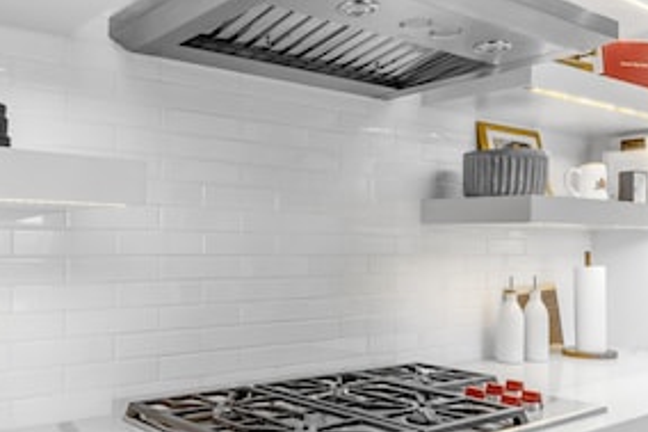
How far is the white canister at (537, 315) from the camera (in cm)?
233.2
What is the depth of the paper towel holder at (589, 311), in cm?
244.6
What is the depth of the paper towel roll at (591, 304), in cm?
243.9
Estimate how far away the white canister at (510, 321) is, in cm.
231.1
